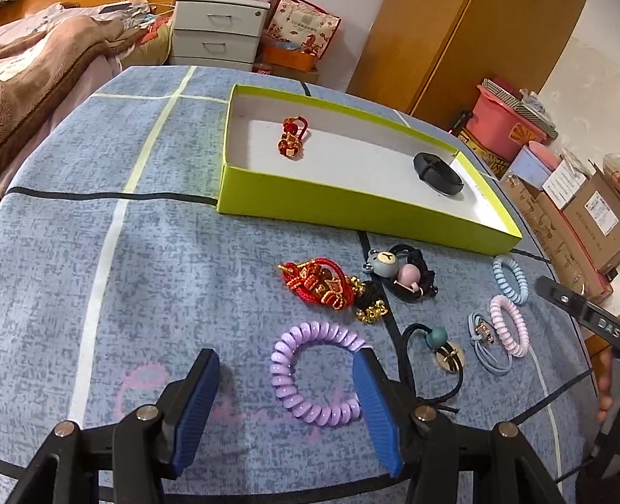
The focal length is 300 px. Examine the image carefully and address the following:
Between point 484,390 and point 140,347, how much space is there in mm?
199

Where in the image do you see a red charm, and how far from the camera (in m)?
[291,136], 0.234 m

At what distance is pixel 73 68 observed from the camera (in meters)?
0.385

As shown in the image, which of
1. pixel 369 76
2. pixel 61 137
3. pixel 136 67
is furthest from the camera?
pixel 369 76

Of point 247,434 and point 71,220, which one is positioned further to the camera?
point 71,220

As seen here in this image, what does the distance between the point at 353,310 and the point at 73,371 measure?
143 mm

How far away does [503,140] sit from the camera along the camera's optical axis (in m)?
0.905

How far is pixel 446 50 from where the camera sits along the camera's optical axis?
0.819 meters

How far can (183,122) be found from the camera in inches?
8.96

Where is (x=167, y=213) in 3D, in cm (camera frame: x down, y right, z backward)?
(-2.3, -8.2, -15.7)

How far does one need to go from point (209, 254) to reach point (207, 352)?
5.9 cm

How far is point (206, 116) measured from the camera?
0.808 ft

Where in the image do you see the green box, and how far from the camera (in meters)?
[357,208], 0.183 meters

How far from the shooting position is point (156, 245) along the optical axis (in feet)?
0.466

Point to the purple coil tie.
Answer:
(315,373)

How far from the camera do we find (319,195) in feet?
0.559

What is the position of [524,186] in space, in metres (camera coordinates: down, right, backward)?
(-0.211, 0.652, -0.714)

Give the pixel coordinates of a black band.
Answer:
(438, 172)

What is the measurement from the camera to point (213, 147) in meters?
0.217

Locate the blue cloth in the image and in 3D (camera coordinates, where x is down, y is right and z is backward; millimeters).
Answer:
(145,283), at (14, -79, -127)

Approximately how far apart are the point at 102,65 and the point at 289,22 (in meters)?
1.098

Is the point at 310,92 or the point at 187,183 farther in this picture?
the point at 310,92
